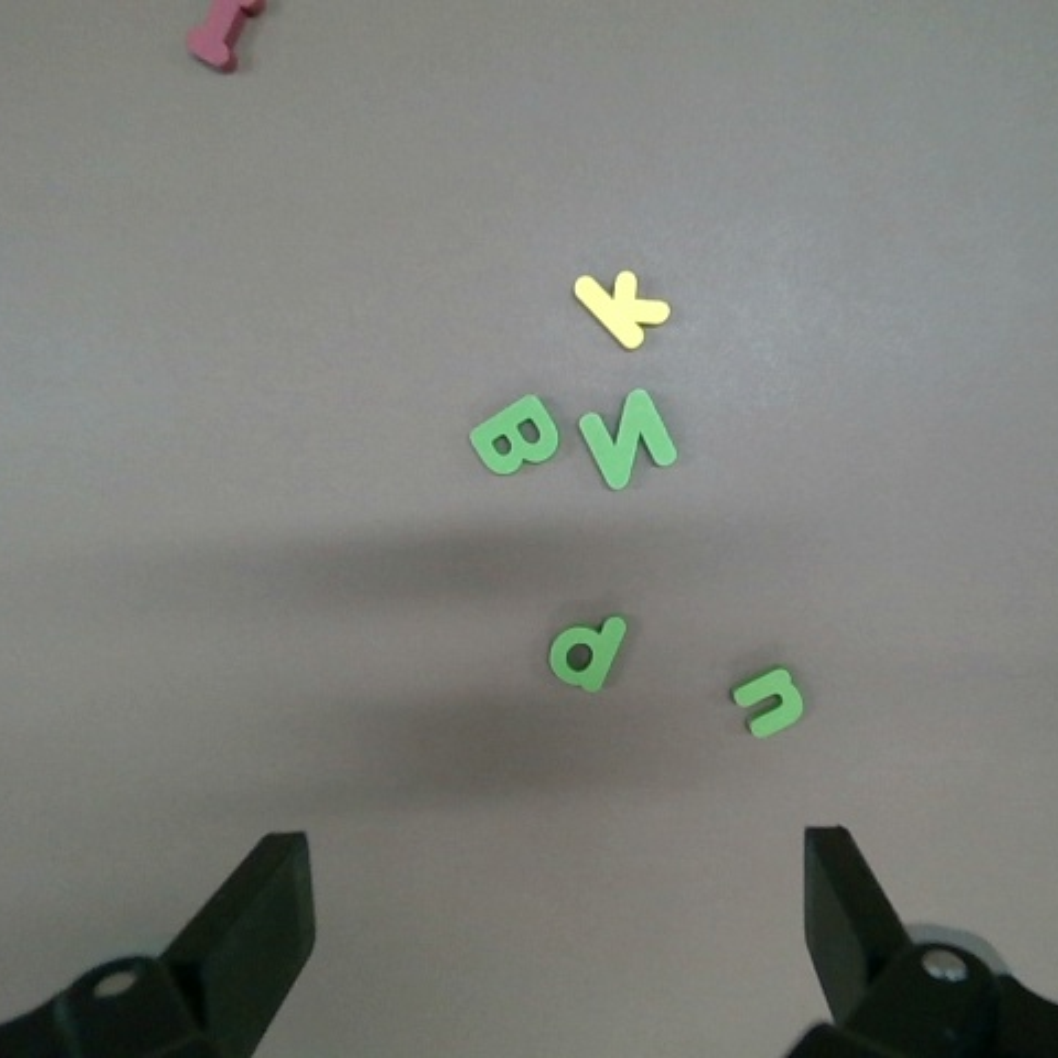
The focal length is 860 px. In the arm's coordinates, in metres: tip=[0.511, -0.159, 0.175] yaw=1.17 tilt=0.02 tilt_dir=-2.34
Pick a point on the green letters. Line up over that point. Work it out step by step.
Green letters: at (607, 649)
Going straight down, the gripper lands at: (592, 635)
Offset right in the picture ~ 0.005 m
Offset up in the picture ~ -0.005 m
Picture right, in the arm's axes = (cos(yaw), sin(yaw)) = (cos(1.17), sin(1.17)) = (0.390, 0.921)
Picture up, in the arm's axes = (-sin(yaw), cos(yaw)) = (-0.921, 0.390)
Move = offset right * picture right + offset up * picture up = 0.005 * (0.390, 0.921) + (-0.005) * (-0.921, 0.390) = (0.007, 0.003) m
New position = tip + move = (0.511, -0.159) + (0.007, 0.003) = (0.518, -0.156) m
Distance to move = sqrt(0.007**2 + 0.003**2) = 0.008 m
Lined up to begin with (within 0.02 m)? 0.008 < 0.02, so yes
